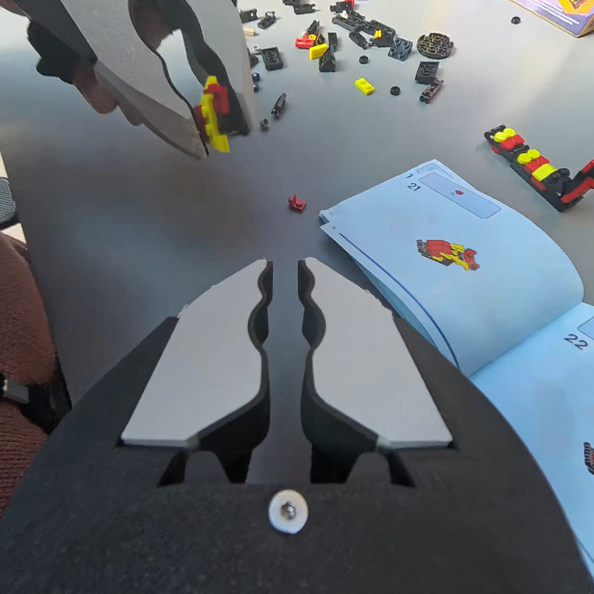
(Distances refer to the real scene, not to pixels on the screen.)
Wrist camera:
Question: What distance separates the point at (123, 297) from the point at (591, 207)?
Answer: 12.5 inches

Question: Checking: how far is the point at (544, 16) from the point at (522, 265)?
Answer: 11.7 inches

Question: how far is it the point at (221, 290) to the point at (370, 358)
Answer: 2.0 inches

